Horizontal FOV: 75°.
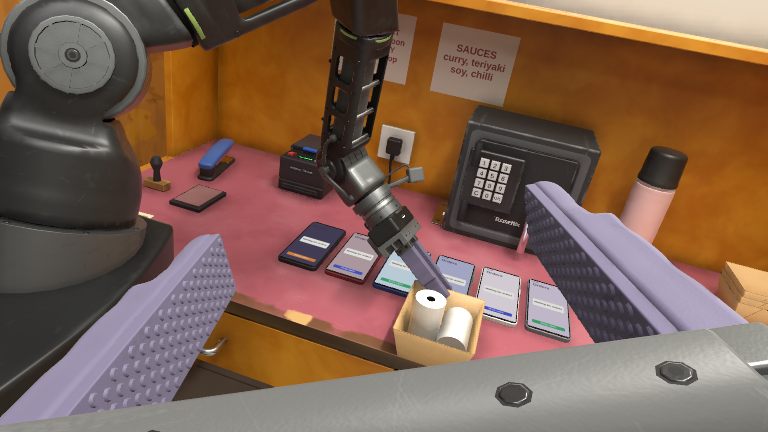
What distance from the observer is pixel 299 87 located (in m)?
1.256

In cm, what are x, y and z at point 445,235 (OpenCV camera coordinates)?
(13.3, 4.2, 108.8)

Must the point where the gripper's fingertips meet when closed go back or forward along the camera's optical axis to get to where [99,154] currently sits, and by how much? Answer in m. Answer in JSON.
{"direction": "forward", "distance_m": 0.249}

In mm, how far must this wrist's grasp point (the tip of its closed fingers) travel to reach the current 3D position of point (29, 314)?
355

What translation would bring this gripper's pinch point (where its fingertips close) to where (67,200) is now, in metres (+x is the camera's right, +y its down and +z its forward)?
(-0.265, -0.022, 0.241)

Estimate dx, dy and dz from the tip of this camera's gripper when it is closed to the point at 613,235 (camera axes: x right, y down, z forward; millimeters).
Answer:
(61, -4, -58)

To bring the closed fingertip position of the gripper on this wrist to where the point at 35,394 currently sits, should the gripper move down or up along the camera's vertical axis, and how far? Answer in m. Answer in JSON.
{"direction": "down", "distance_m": 0.028}

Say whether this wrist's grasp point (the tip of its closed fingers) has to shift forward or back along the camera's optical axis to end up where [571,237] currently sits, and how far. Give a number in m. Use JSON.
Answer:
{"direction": "back", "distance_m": 0.053}

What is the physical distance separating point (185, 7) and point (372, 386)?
18.44 inches

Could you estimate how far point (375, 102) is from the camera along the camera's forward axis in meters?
0.734

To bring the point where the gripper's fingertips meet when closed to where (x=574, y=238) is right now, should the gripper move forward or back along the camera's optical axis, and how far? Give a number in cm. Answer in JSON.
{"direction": "back", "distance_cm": 5.4}

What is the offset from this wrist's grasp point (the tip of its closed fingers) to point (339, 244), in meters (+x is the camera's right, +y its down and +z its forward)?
(-0.083, 0.047, 0.795)

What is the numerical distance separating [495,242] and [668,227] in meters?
0.406

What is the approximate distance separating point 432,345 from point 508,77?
26.41 inches

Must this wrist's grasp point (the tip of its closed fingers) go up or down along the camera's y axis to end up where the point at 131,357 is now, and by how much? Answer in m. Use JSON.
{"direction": "down", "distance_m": 0.025}

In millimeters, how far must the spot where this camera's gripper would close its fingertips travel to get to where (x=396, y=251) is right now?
600

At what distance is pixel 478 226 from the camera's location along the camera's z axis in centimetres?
108.3

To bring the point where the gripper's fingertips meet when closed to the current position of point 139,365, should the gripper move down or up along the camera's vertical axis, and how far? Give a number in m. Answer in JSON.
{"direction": "down", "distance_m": 0.027}

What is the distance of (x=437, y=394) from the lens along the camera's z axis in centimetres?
6.8

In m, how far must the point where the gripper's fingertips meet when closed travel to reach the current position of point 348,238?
0.826
